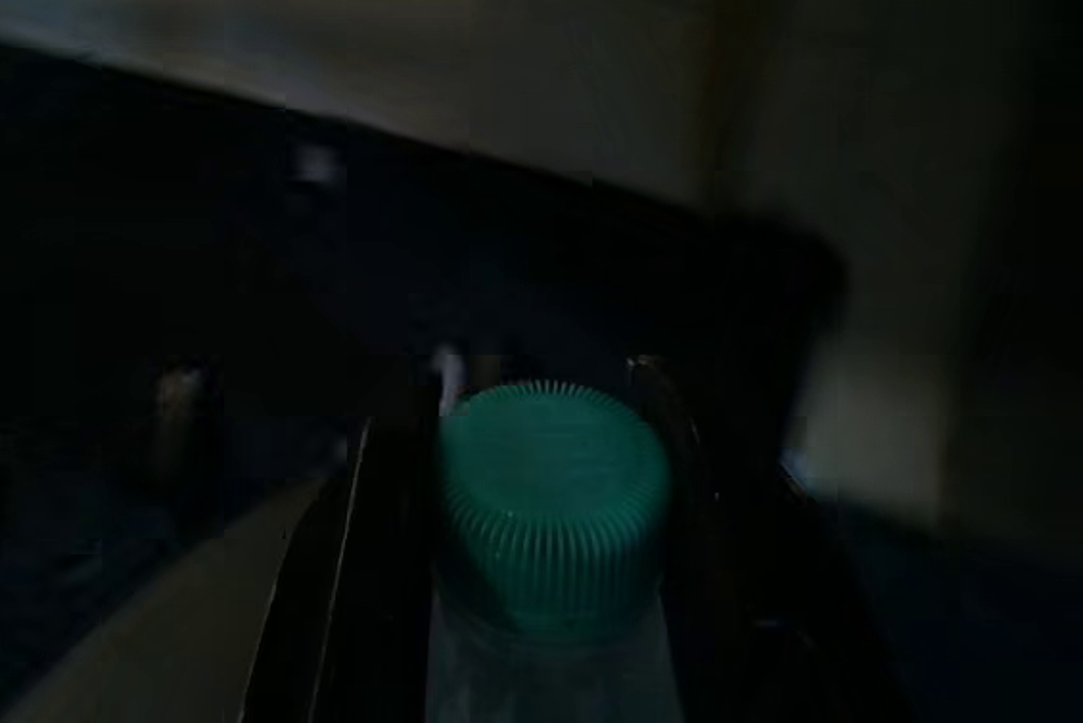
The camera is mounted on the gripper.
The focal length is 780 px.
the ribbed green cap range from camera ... 9 cm.
